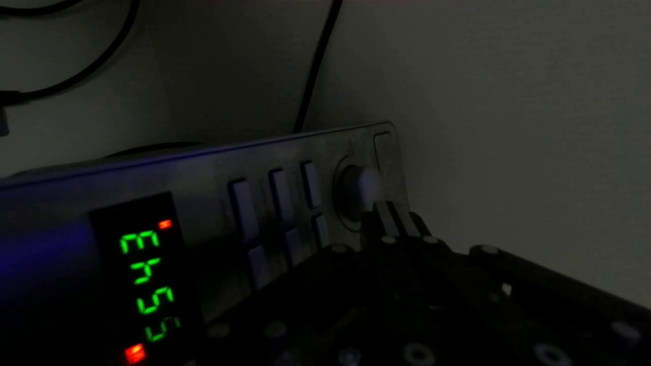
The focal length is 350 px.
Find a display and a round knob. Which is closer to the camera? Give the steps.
Display: pixel (141, 245), depth ≈ 10.9 cm
Round knob: pixel (360, 183), depth ≈ 19.6 cm
Compare the depths: 10.9 < 19.6
Answer: display
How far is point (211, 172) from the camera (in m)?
0.131
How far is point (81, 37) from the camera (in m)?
0.380
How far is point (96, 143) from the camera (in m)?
0.395
